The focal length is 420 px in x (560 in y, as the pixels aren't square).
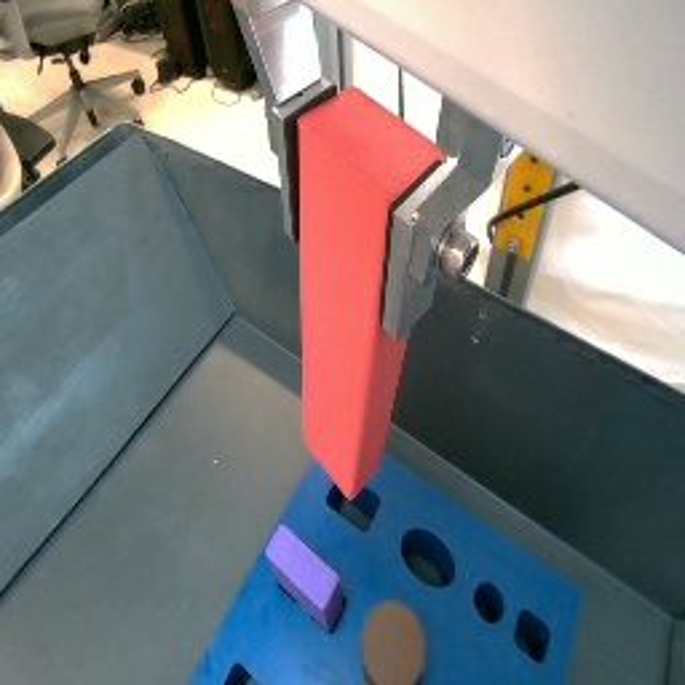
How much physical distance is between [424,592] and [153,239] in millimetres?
420

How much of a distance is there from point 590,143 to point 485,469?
376 mm

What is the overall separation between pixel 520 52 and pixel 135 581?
17.53 inches

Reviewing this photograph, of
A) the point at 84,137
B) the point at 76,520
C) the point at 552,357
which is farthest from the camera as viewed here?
the point at 84,137

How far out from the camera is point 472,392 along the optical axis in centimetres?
38.8

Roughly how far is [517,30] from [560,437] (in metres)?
0.343

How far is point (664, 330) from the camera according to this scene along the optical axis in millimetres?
370

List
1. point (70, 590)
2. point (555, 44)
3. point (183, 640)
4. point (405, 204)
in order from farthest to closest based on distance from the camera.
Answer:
point (70, 590) > point (183, 640) > point (405, 204) > point (555, 44)

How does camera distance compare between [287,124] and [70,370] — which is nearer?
[287,124]

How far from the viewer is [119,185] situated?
0.495 meters

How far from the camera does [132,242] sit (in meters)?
0.495

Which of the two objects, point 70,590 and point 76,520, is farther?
point 76,520

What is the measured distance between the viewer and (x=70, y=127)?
2.104m

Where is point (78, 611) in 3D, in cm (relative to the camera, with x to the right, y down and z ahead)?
(-23.8, 18.8, 38.5)

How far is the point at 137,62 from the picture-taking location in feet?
8.418

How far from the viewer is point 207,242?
53.4 cm

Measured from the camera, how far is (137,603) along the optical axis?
385 mm

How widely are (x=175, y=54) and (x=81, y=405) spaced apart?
2.404 meters

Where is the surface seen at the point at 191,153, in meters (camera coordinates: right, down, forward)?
(-0.169, -0.166, 0.488)

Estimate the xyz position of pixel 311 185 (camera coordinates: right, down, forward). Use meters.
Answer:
(-0.007, -0.037, 0.132)

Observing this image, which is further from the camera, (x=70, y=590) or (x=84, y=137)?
(x=84, y=137)

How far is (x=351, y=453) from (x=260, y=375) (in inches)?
12.51

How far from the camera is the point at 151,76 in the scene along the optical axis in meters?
2.469
